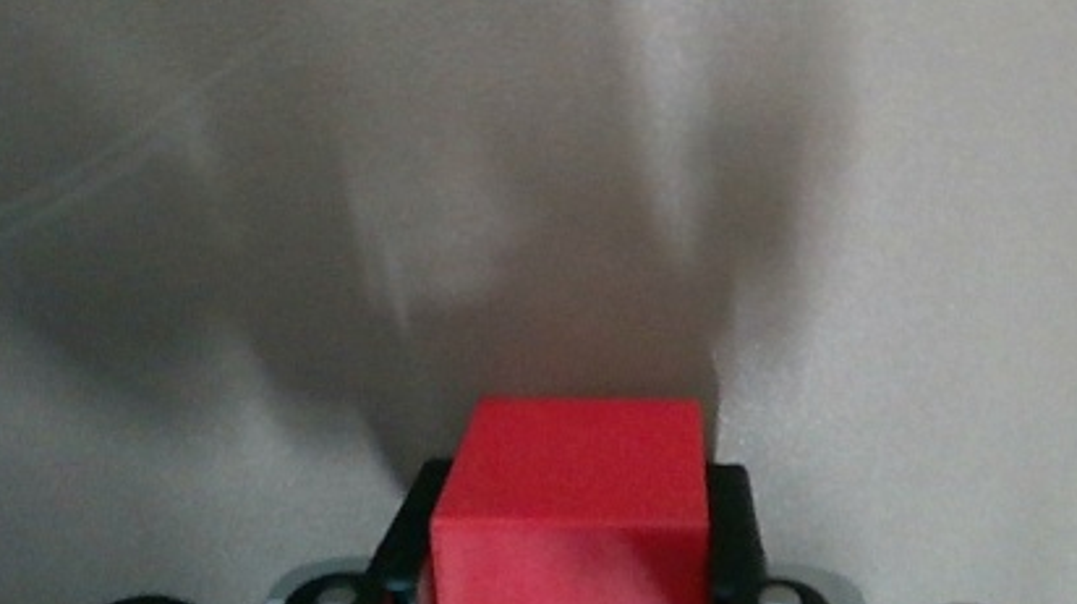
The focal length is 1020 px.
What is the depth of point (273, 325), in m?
0.159
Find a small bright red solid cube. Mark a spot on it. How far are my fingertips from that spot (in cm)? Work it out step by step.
Where the fingertips would meet: pixel (585, 567), depth ≈ 16.4 cm
Small bright red solid cube: pixel (573, 511), depth ≈ 13.4 cm
Ahead = object depth - fingertip depth = 13.4 - 16.4 = -3.0 cm
Right of the fingertips ≈ 0.0 cm
Down from the fingertips ≈ -1.9 cm
Total distance = √(ahead² + right² + down²) = √((-3.0)² + 0.0² + (-1.9)²) = 3.6 cm
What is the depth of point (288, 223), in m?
0.155
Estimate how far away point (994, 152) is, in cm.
16.7
